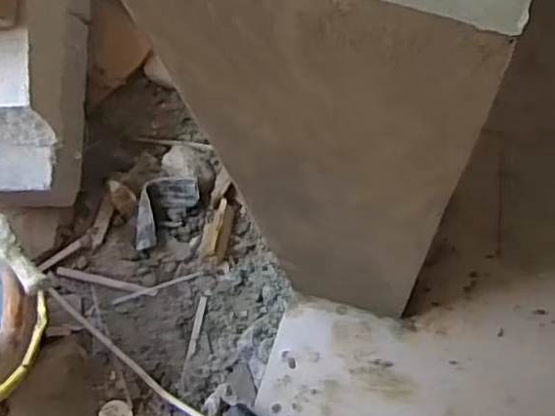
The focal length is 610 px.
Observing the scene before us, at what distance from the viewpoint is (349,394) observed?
66.8cm

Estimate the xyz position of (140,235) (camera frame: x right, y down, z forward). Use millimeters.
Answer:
(-168, 37, 811)

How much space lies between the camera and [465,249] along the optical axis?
2.309ft

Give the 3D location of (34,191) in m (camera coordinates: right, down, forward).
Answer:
(-0.269, -0.016, 0.752)

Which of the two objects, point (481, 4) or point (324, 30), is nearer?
point (481, 4)

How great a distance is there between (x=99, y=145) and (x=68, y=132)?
0.106 metres

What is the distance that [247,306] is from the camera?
0.785m

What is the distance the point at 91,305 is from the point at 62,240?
0.094 meters

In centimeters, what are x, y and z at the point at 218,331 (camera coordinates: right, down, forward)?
(-7.2, 15.5, 77.2)

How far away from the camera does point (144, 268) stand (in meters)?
0.809

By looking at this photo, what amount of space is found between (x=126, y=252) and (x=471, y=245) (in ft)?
1.422

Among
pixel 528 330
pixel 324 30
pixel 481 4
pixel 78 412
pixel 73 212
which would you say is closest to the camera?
pixel 481 4

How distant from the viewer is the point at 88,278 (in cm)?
81.6

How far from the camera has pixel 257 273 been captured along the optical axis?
2.622 feet

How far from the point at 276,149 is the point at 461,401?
47.3 cm

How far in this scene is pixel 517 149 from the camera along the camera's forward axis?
715 millimetres

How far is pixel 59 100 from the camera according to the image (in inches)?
29.61

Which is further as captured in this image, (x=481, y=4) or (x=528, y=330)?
(x=528, y=330)

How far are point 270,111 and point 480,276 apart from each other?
50.2 cm

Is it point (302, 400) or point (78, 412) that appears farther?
point (78, 412)

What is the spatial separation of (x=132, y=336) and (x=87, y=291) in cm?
8.4

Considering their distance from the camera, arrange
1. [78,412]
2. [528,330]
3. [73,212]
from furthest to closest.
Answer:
1. [73,212]
2. [78,412]
3. [528,330]

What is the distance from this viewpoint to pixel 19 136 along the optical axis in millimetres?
742
